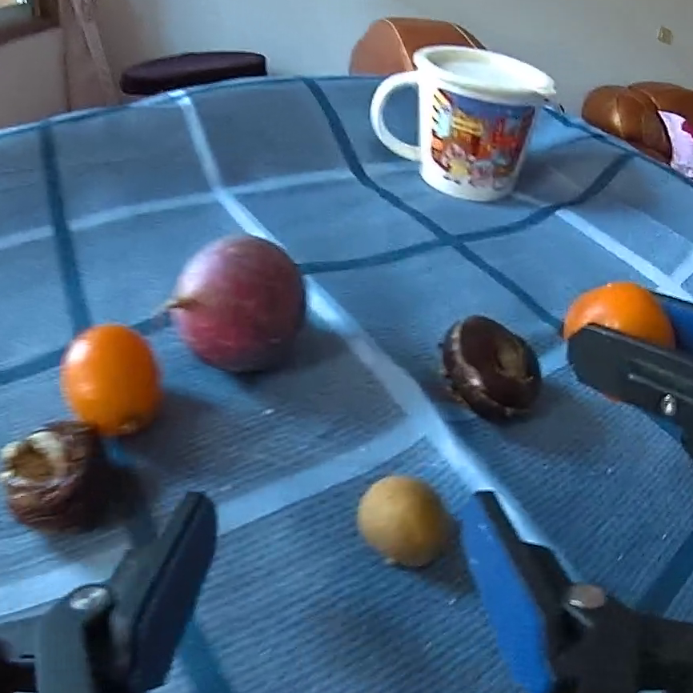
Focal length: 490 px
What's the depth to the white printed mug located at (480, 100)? 26.1cm.
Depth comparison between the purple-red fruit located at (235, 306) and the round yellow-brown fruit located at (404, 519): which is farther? The purple-red fruit.
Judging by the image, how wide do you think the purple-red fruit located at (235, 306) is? 4.7cm.
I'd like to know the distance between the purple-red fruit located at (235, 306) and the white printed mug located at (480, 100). 21.7cm.
